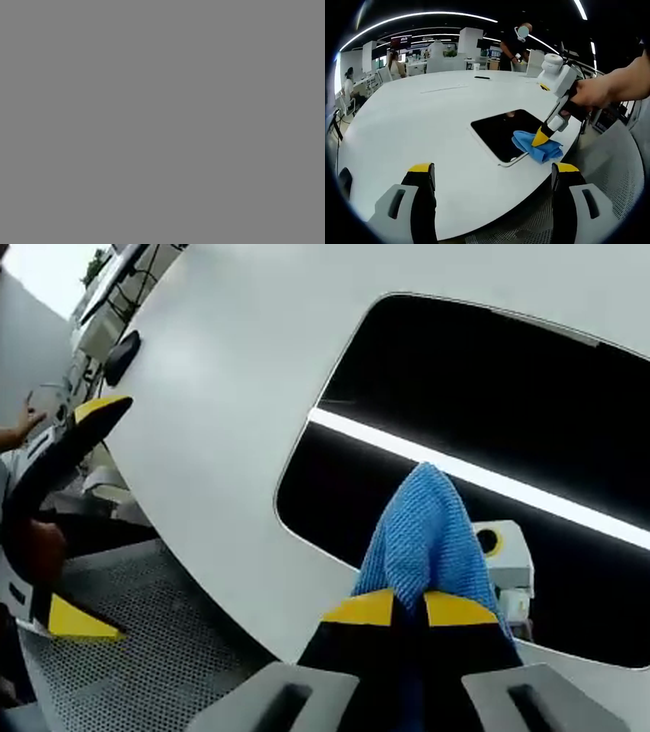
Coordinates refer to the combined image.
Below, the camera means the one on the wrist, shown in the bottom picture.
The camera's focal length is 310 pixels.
How much further from the lens than the blue cleaning cloth at (x=416, y=537) is the spot at pixel (x=149, y=575)?
By about 4.9 inches.
the depth at the spot at pixel (x=250, y=516)?
About 7.6 inches from the camera.
Estimate how far from the lens the spot at pixel (x=389, y=510) is.
Estimated at 4.5 inches.
